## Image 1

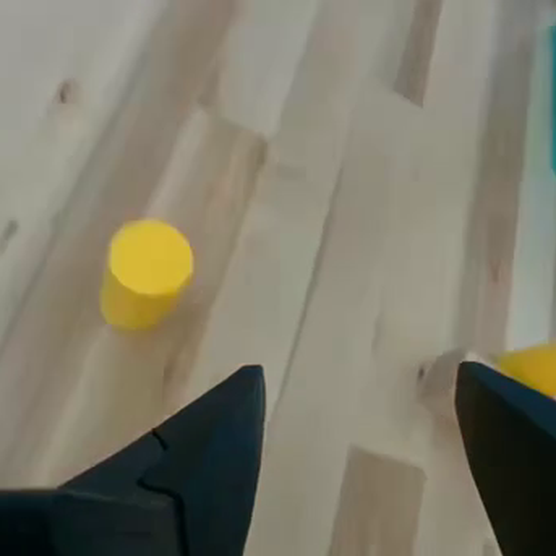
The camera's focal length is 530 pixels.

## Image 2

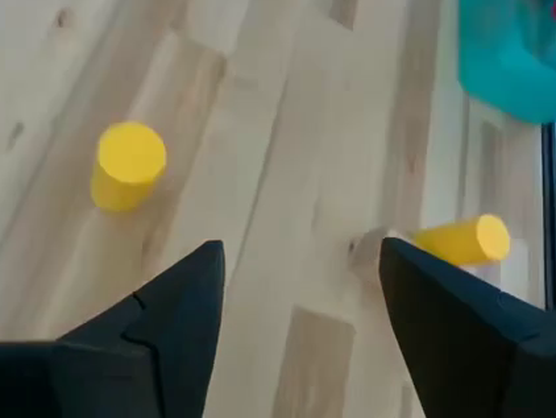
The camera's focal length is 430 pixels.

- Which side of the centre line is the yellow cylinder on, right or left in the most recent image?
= left
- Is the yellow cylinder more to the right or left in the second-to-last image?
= left
